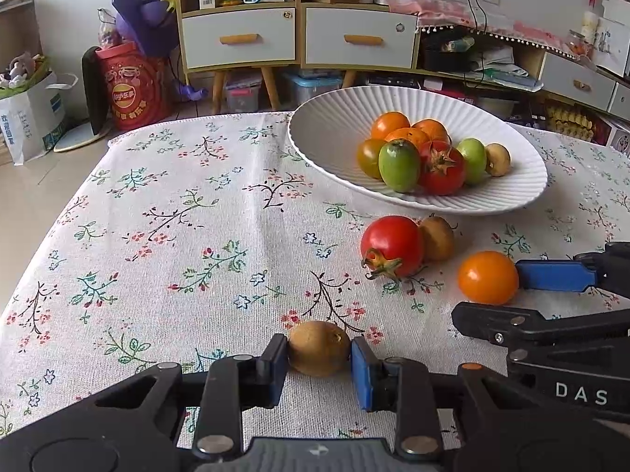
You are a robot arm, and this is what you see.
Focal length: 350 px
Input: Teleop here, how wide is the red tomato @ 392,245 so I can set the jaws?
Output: ~3.6 centimetres.
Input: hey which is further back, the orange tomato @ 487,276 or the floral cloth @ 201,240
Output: The floral cloth.
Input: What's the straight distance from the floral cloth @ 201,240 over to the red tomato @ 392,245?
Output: ~12.4 centimetres.
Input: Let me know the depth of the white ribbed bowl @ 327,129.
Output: ~27.8 centimetres.
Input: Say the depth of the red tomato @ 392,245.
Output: ~18.6 centimetres.
